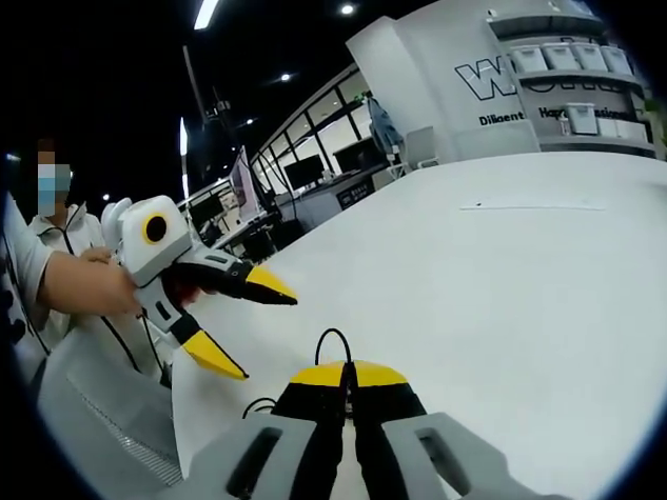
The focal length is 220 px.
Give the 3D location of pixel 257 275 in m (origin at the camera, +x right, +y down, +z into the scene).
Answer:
(-0.067, 0.022, 0.188)

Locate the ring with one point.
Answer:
(334, 343)

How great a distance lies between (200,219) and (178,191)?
1.645 m

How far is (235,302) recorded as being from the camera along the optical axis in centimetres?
43.4

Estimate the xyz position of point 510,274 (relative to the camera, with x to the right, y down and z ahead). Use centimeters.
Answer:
(18.0, 2.4, 17.4)

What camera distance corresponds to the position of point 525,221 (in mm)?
232

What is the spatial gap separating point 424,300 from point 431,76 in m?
2.498

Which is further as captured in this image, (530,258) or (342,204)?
(342,204)

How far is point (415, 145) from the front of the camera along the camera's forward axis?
2072 millimetres

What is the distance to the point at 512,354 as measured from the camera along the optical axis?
10.7 centimetres

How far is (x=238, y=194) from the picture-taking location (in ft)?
2.899

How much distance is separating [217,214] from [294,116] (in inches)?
98.99

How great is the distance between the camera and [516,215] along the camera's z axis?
25.8cm

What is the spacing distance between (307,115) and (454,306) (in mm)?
4694

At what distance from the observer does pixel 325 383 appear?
3.06 inches

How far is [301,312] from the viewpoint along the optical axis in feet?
0.962

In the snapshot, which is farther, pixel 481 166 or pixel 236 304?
pixel 481 166
